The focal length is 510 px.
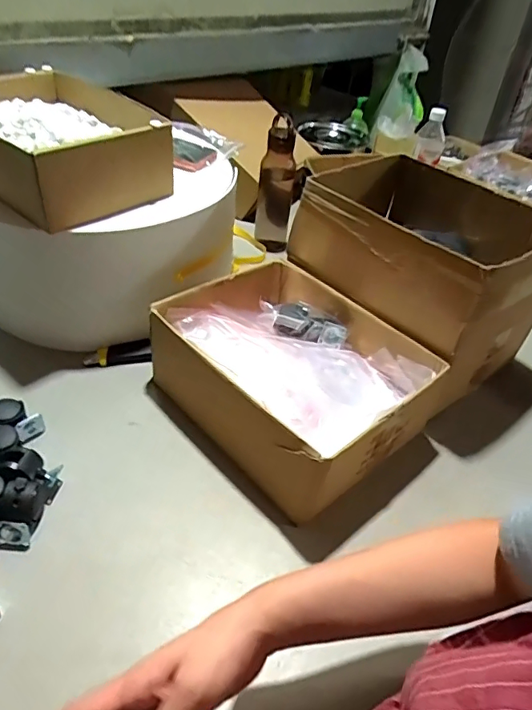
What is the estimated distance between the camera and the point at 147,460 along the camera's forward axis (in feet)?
2.110

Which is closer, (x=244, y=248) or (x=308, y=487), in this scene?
(x=308, y=487)

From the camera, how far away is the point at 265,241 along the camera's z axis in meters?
1.079

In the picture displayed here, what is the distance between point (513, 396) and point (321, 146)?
2.663ft

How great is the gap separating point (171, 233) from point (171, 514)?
0.379 m

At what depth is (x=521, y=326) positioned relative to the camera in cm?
74.9

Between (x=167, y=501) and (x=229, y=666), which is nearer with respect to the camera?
(x=229, y=666)

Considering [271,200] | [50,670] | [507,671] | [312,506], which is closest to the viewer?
[507,671]

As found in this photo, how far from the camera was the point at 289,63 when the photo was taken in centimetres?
139.3

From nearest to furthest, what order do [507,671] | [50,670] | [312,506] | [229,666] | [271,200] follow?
[507,671] → [229,666] → [50,670] → [312,506] → [271,200]

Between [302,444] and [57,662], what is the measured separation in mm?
302

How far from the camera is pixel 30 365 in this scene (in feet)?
2.454

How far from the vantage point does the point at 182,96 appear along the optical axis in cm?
108.9

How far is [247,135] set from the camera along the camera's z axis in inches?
49.02

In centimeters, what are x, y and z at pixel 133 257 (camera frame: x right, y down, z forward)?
(-18.7, -13.7, 72.1)

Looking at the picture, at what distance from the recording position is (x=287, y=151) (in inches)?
37.74

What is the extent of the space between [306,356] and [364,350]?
10.8 centimetres

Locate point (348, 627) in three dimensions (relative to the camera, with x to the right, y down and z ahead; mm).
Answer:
(64, 211, 398)

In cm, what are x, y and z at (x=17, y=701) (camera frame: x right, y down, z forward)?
(-21.3, 29.7, 43.9)

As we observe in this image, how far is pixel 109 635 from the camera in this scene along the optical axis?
1.602 feet

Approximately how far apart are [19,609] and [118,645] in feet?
0.343

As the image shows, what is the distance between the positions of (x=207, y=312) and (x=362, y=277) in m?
0.222
